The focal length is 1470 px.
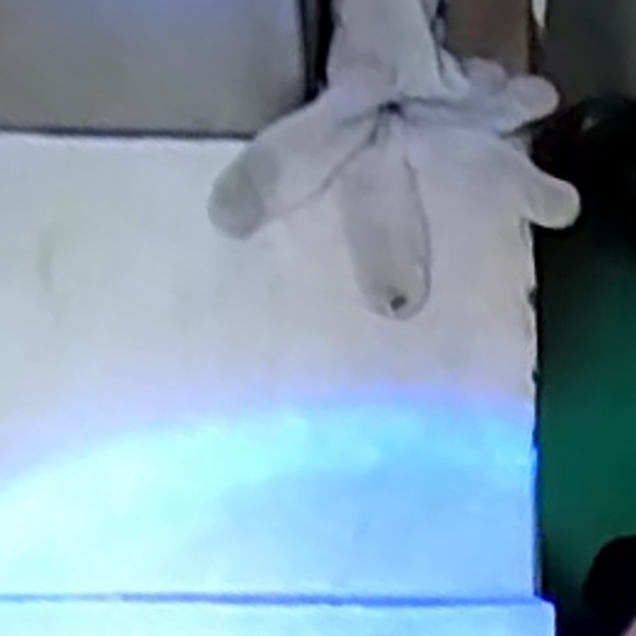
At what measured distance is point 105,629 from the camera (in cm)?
47.7

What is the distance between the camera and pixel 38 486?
50.6 cm

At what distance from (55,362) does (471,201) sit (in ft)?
0.546

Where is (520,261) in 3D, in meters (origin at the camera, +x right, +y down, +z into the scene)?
(0.076, -0.022, 0.551)

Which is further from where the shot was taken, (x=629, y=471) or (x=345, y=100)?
(x=629, y=471)

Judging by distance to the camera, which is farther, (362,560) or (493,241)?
(493,241)

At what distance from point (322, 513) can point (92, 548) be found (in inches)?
3.02

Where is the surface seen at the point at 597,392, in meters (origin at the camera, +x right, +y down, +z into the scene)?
(0.235, 0.063, 1.224)

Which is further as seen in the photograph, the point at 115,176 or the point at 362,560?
the point at 115,176

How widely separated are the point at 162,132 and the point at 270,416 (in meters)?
0.136

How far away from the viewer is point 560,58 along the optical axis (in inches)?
54.35

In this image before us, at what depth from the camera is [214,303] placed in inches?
21.63

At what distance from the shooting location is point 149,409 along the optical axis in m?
0.521

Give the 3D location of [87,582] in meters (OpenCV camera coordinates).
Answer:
(-0.075, 0.087, 0.490)

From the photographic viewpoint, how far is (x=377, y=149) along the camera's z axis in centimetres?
57.6

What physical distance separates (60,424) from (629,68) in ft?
3.258

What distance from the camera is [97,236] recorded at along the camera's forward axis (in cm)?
56.7

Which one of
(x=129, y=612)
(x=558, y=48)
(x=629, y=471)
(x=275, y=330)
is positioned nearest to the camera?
(x=129, y=612)

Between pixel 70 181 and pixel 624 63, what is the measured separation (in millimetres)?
913

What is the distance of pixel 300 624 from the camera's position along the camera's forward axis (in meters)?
0.472

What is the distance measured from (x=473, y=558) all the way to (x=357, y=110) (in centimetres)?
19.2

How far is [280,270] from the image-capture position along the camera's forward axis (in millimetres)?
554

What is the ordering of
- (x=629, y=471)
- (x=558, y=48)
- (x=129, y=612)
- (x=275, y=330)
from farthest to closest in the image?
(x=558, y=48), (x=629, y=471), (x=275, y=330), (x=129, y=612)
